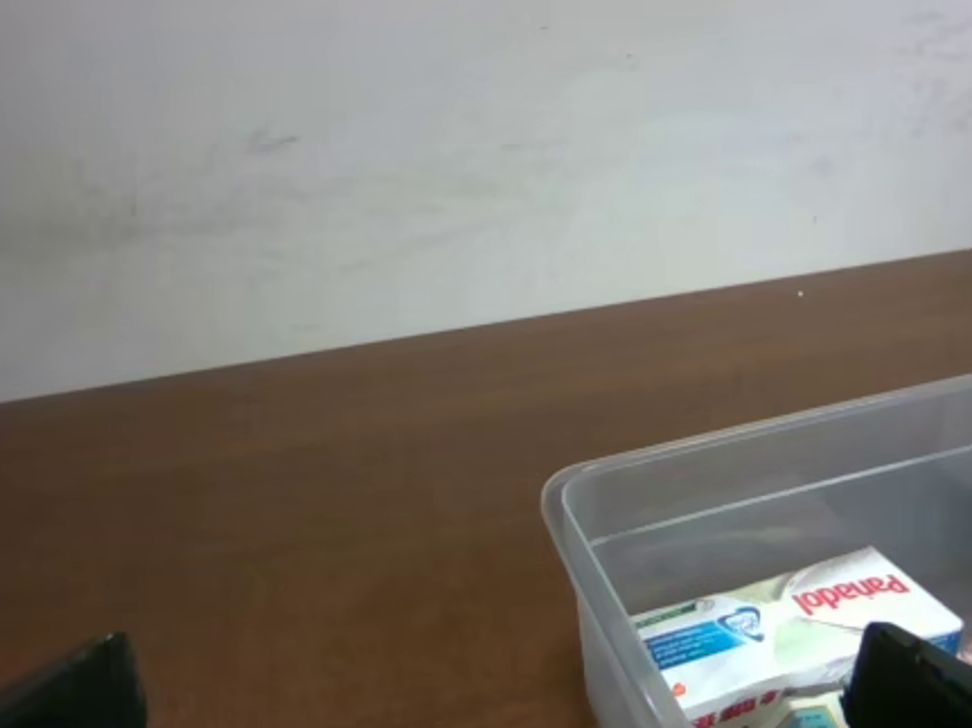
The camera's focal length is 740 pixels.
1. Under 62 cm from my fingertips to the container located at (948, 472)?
Yes
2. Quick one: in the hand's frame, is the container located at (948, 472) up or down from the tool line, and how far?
8.7 cm down
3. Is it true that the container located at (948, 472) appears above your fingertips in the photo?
Yes
